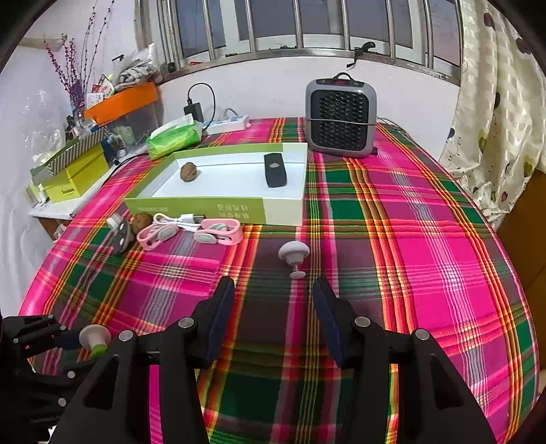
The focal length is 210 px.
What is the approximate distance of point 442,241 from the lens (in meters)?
0.178

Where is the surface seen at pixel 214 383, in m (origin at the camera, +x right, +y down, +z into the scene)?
(-0.040, 0.106, 0.112)

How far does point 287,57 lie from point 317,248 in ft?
1.890

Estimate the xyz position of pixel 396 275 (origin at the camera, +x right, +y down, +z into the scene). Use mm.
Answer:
(111, 42, 160)

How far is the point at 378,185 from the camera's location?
0.263 m

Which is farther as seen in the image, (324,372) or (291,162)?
(291,162)

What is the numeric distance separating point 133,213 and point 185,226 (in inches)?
4.17

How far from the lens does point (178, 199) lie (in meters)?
0.217

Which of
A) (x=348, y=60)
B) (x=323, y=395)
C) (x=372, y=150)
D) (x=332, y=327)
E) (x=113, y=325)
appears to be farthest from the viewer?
(x=348, y=60)

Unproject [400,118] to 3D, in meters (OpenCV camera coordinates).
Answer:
(0.402, -0.345, 0.497)

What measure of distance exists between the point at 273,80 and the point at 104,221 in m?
0.571

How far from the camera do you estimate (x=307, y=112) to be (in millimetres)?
304

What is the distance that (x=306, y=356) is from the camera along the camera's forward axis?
12.3 centimetres

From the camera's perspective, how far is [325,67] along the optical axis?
0.455 m

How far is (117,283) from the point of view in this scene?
18.0 centimetres

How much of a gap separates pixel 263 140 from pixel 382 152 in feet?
0.810

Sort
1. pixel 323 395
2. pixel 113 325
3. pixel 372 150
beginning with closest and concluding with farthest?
pixel 323 395, pixel 113 325, pixel 372 150

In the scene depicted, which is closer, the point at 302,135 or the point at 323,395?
the point at 323,395

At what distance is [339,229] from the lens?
0.209 metres

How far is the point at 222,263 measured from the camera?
0.192 meters

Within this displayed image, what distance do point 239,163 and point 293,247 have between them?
21.8 cm

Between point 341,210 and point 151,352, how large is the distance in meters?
0.222

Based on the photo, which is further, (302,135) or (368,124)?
(302,135)
